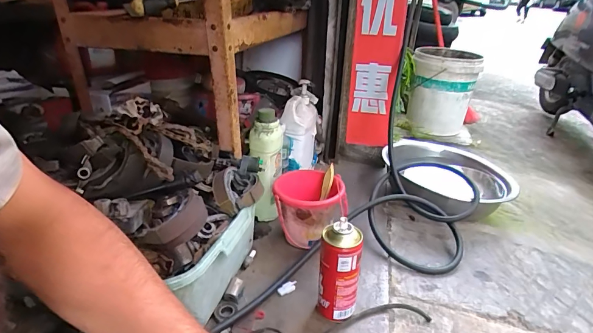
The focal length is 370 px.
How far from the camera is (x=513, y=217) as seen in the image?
1.073 m

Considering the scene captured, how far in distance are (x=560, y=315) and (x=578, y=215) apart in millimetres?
654

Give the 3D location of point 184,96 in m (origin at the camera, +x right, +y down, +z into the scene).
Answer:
(-0.373, -0.231, 1.216)

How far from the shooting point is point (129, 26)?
69.5cm

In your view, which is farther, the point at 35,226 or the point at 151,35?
the point at 151,35

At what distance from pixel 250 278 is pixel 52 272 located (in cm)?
43.9

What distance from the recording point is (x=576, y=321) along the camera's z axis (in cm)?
70.3

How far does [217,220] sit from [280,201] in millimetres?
167

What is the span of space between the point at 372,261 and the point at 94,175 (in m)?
0.550

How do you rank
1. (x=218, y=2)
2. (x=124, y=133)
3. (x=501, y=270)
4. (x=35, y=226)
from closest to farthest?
(x=35, y=226) < (x=124, y=133) < (x=218, y=2) < (x=501, y=270)

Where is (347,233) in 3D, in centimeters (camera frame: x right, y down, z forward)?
(8.1, 10.5, 57.6)

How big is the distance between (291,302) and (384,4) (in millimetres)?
837

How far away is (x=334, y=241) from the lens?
1.862ft

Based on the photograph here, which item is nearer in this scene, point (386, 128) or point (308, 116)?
point (308, 116)

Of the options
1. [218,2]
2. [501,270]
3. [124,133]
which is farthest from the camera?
[501,270]

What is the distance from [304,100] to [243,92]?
0.794ft

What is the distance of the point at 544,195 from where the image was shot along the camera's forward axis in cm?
131.3

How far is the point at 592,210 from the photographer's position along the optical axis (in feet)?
4.183

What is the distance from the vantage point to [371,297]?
0.683 meters

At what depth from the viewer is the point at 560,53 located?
2.360 metres

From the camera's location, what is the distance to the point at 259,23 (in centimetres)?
79.9

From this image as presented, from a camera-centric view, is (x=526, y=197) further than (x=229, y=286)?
Yes

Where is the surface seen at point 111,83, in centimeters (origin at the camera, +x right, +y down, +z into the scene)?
(-48.4, -21.7, 95.7)
